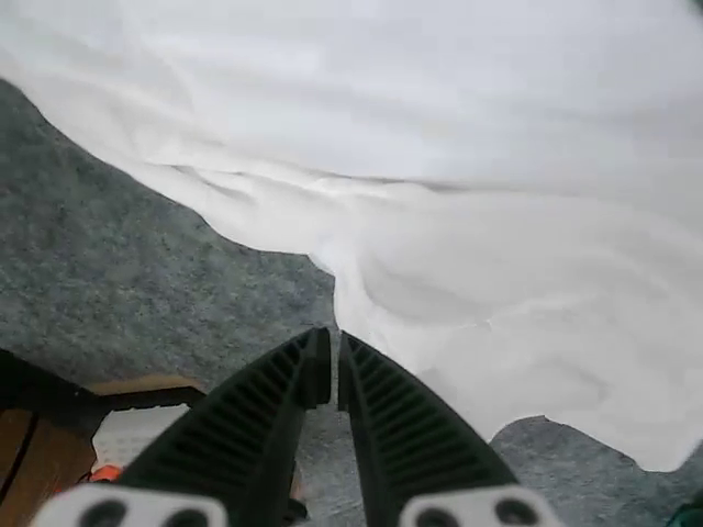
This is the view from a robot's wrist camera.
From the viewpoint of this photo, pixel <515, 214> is 15.0 centimeters away.
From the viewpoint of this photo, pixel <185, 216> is 17.6 centimeters away.
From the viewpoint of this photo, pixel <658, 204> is 14.7 centimeters away.
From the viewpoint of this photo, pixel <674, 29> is 11.9 centimeters away.
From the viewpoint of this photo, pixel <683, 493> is 23.3 centimeters away.
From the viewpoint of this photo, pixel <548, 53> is 12.7 centimeters away.
